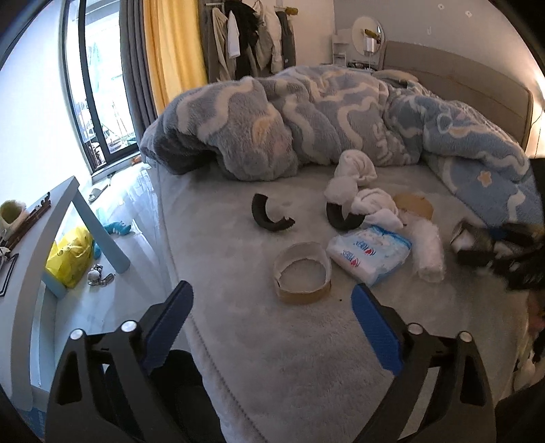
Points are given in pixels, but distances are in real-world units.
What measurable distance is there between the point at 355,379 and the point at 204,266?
163mm

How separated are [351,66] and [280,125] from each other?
2.309 m

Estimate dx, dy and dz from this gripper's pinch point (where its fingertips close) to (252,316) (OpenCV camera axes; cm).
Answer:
(-1.4, 3.4, 1.9)

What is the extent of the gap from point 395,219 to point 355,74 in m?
0.370

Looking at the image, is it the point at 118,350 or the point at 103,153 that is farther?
the point at 103,153

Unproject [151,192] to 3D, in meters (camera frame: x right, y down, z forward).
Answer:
(-0.772, -0.216, 1.189)

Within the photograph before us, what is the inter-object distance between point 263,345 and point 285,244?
0.100 meters

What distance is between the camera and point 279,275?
17.0 cm

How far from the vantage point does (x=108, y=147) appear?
1.566 metres

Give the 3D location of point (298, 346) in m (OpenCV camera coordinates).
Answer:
(0.019, 0.083, 0.127)

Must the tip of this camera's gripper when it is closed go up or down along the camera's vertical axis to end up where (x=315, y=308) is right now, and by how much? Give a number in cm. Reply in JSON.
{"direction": "down", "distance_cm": 2.8}

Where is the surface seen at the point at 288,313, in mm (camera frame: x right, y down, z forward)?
(13, 66, 147)

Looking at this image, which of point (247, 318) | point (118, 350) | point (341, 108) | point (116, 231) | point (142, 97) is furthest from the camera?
point (142, 97)

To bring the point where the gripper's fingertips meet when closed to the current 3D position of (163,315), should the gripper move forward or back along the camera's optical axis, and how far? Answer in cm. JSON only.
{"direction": "back", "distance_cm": 5.5}

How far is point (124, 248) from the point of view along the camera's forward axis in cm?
83.4

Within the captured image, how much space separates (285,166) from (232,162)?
0.278 feet

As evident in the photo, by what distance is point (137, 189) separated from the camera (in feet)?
4.096

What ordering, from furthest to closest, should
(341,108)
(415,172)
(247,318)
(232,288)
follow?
1. (415,172)
2. (341,108)
3. (232,288)
4. (247,318)

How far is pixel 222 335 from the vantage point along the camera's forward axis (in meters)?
0.142

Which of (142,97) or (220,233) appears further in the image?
(142,97)

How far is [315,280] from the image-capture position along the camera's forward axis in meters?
0.166

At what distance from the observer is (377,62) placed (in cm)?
138.8

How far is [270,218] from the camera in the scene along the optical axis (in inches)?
9.27

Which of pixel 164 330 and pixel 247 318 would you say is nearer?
pixel 164 330

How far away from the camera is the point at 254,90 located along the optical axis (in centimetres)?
23.5

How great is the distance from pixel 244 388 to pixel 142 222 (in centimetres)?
110.2

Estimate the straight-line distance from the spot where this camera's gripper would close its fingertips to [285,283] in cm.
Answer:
4.0
